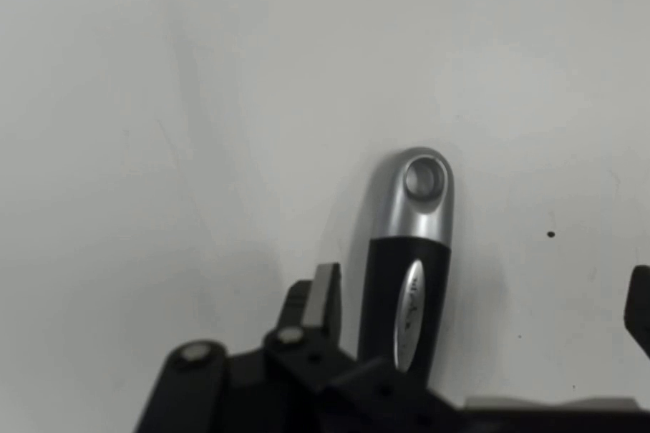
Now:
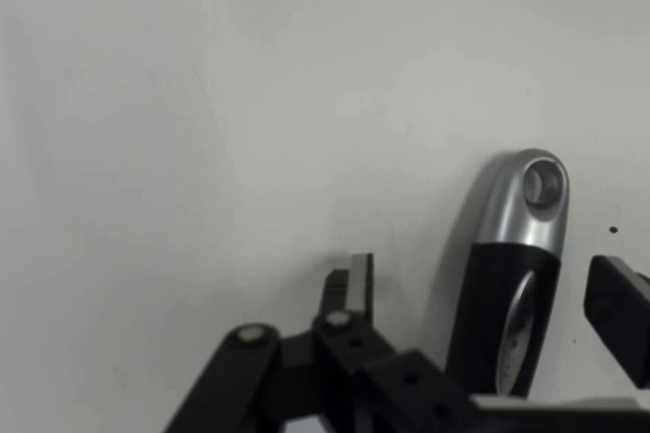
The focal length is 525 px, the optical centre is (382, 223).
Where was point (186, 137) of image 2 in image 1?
[151, 174]
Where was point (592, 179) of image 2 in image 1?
[526, 189]
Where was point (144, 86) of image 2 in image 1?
[113, 133]
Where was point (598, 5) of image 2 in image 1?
[523, 27]
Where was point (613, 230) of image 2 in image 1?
[551, 234]
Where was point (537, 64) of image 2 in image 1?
[466, 87]
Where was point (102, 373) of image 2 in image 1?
[93, 374]
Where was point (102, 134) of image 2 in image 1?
[81, 176]
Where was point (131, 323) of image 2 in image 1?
[115, 333]
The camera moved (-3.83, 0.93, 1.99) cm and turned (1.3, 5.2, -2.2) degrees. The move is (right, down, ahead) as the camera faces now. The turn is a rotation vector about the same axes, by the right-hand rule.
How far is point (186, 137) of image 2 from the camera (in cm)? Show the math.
Match in image 1: (151, 174)
Lens distortion: small
With the camera's turn undone = (151, 174) rotated by (-1.3, -5.2, 2.2) degrees = (94, 174)
Parallax in x = 94 - 186 = -92 px
Pixels from centre = 94 - 382 = -288 px
Depth = (focal length * move right - pixels from centre * move ahead) / parallax = (525 * (-3.83) - (-288) * 1.99) / (-92) = (-2010.75 - (-573.12)) / (-92) = -1437.63 / (-92) = 15.6 cm
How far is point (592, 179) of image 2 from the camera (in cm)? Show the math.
Match in image 1: (526, 189)
Lens distortion: small
With the camera's turn undone = (526, 189) rotated by (-1.3, -5.2, 2.2) degrees = (477, 206)
Parallax in x = 477 - 592 = -115 px
Pixels from centre = 477 - 382 = 95 px
Depth = (focal length * move right - pixels from centre * move ahead) / parallax = (525 * (-3.83) - 95 * 1.99) / (-115) = (-2010.75 - 189.05) / (-115) = -2199.8 / (-115) = 19.1 cm
